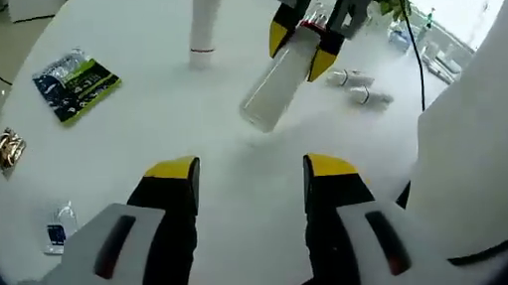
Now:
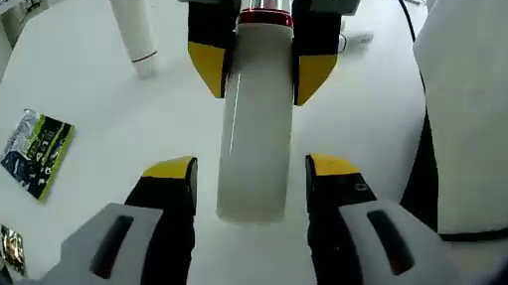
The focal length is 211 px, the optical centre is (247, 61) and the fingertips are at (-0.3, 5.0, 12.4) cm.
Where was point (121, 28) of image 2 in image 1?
[193, 19]
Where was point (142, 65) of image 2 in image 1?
[198, 56]
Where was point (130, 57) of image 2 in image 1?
[190, 45]
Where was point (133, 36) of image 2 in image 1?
[200, 30]
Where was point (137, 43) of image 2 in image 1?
[200, 37]
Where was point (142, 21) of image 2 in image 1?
[212, 22]
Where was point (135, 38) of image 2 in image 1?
[201, 32]
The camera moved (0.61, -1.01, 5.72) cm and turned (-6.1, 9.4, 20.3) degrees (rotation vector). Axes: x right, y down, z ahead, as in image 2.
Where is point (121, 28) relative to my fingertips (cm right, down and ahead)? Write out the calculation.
Match in image 1: (193, 19)
Lens distortion: too large to triangulate
Depth ≈ 23.0 cm
Right of the camera ≈ -16.0 cm
Down from the camera ≈ -4.3 cm
Offset = (right, down, depth) - fingertips = (-16.0, -4.3, 23.0) - (-0.3, 5.0, 12.4) = (-15.7, -9.3, 10.6) cm
Between the fingers? no
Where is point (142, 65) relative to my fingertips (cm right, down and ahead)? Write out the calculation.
Match in image 1: (198, 56)
Lens distortion: too large to triangulate
Depth ≈ 26.7 cm
Right of the camera ≈ -14.7 cm
Down from the camera ≈ 0.5 cm
Offset = (right, down, depth) - fingertips = (-14.7, 0.5, 26.7) - (-0.3, 5.0, 12.4) = (-14.4, -4.5, 14.3) cm
Between the fingers? no
